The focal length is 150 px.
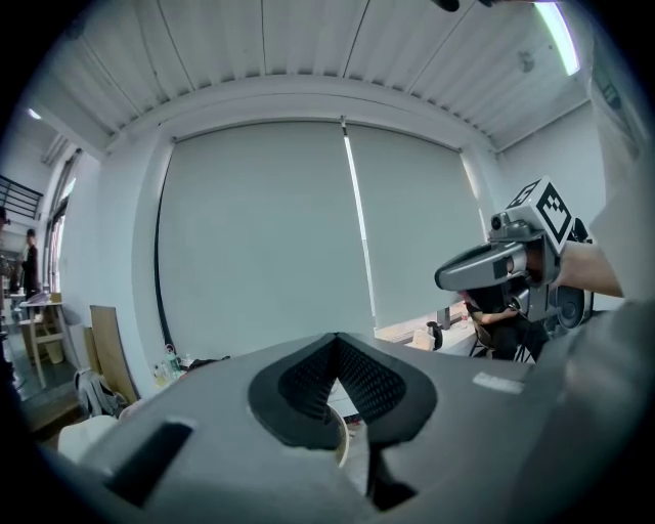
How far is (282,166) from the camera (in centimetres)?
112.0

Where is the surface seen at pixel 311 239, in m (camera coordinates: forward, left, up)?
(1.111, 0.139, 0.142)

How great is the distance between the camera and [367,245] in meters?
1.182

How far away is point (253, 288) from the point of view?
1019 millimetres

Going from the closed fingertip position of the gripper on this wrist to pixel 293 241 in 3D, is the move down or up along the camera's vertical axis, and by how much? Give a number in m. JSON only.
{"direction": "up", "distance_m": 0.187}

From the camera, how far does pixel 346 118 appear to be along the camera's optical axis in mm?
1229

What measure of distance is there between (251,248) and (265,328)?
58.2cm

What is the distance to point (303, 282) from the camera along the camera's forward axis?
1075mm

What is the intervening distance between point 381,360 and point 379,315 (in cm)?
119.7

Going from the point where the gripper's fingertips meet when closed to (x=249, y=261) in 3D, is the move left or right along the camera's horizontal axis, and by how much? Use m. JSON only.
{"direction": "left", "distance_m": 0.590}

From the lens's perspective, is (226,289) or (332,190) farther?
(332,190)

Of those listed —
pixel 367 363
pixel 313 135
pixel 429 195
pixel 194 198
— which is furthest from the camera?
pixel 429 195

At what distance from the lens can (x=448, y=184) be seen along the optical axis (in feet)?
4.716

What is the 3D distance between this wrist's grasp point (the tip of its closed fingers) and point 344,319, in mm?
1063

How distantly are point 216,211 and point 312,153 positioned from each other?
922 millimetres

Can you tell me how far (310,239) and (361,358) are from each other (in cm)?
106.0

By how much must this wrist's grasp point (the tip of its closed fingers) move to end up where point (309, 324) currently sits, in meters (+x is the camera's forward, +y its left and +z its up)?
(0.943, 0.160, -0.416)

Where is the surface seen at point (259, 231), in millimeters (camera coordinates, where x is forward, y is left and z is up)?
(1056, 518, 202)

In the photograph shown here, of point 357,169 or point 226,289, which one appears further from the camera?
point 357,169

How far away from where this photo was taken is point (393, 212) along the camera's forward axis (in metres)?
1.249

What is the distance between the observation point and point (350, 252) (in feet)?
3.776

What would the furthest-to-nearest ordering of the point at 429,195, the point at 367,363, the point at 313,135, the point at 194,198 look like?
the point at 429,195 → the point at 313,135 → the point at 194,198 → the point at 367,363

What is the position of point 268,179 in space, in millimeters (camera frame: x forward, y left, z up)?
(1094, 489, 631)

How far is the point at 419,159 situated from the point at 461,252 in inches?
43.68

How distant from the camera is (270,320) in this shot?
3.332ft

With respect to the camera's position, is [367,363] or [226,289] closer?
[367,363]

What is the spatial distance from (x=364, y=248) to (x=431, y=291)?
2.477ft
